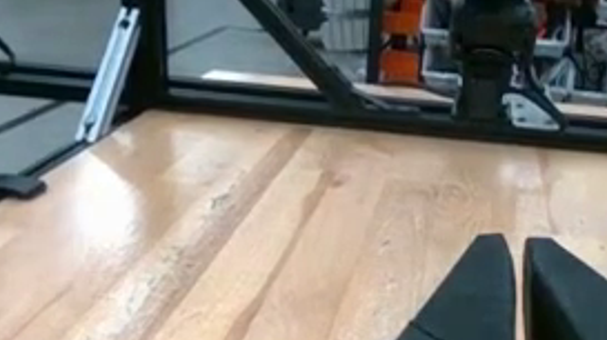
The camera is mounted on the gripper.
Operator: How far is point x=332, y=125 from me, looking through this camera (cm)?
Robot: 79.4 cm.
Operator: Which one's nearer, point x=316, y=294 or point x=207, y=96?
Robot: Point x=316, y=294.
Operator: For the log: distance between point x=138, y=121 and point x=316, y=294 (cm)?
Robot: 38.4 cm.
